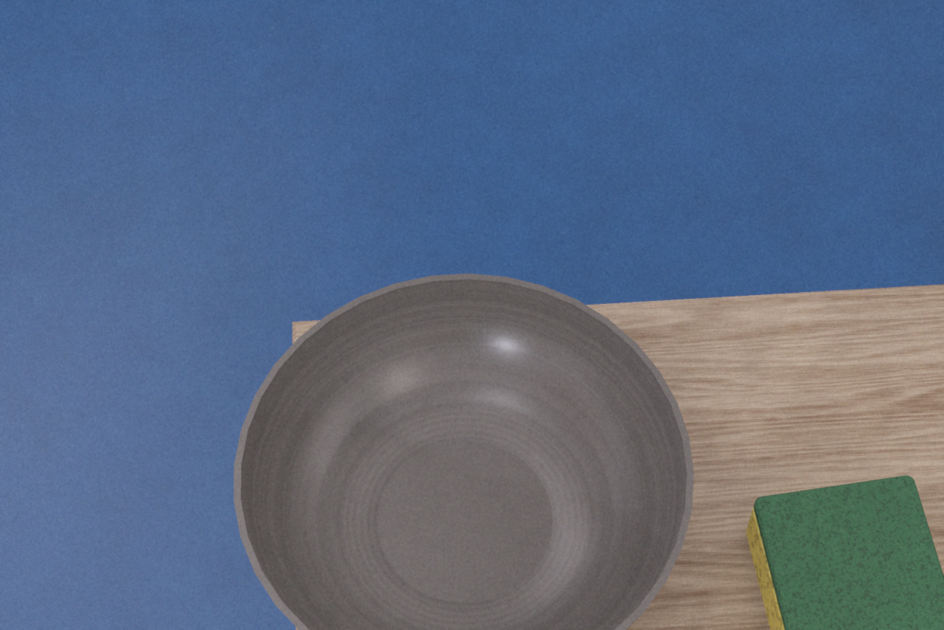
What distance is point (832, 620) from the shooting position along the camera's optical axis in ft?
2.432

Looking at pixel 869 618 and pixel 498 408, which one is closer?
pixel 869 618

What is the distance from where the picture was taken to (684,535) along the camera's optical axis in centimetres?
73.7

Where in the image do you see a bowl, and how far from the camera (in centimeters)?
(463, 465), 81.2 centimeters

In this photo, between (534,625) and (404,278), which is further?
(404,278)

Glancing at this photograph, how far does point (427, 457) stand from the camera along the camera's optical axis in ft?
2.672

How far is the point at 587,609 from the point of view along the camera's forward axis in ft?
2.503

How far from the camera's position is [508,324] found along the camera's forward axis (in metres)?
0.816

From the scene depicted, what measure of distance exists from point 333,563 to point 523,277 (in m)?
0.965

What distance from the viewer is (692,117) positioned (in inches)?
71.81

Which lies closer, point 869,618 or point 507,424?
point 869,618

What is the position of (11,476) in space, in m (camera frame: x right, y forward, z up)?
(-0.420, 1.627, -0.147)

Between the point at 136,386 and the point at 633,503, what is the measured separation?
0.969 meters

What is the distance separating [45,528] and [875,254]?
82.6 cm

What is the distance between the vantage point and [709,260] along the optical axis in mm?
1737

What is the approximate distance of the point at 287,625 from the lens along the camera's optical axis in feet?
5.091

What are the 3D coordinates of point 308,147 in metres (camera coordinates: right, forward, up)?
(-0.166, 1.810, 0.169)

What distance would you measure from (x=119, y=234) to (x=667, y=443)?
1.083m
